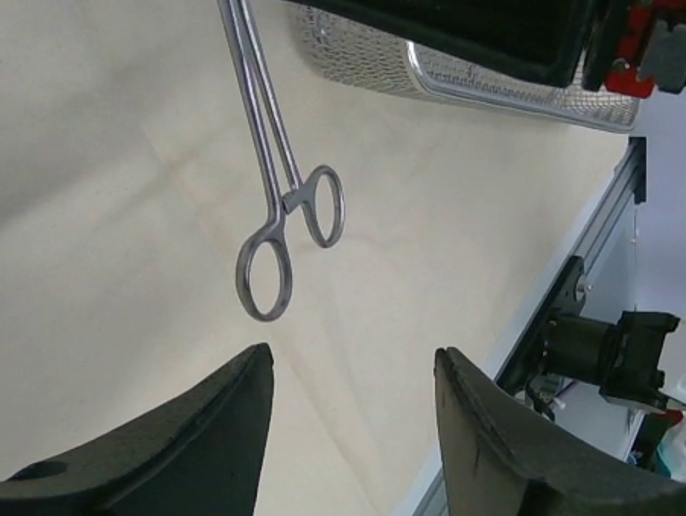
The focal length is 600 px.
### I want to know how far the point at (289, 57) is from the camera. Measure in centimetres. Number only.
27.7

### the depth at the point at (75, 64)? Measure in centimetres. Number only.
20.6

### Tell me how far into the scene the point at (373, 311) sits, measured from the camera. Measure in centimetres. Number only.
35.2

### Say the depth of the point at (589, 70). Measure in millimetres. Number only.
96

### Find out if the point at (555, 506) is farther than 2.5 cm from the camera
Yes

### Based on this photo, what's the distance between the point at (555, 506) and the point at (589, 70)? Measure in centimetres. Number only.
7.2

